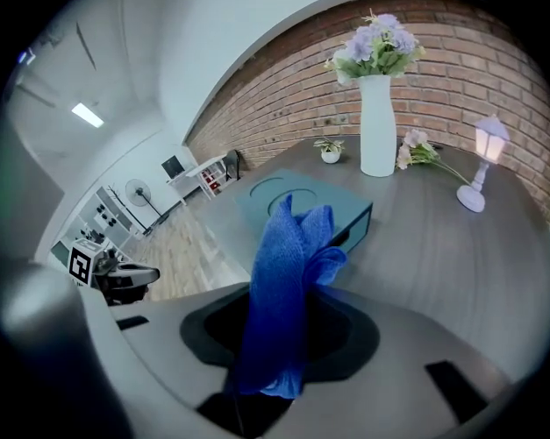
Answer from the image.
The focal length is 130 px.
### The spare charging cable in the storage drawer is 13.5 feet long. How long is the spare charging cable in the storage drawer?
The spare charging cable is 13.5 feet long.

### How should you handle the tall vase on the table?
Grip it gently around the body and keep it upright so that it doesn't tip over.

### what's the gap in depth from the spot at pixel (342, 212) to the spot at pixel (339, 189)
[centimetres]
3.3 cm

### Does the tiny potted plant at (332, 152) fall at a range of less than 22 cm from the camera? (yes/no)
No

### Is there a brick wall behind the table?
Yes, there is a brick wall behind the table.

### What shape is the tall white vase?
It is roughly cylindrical.

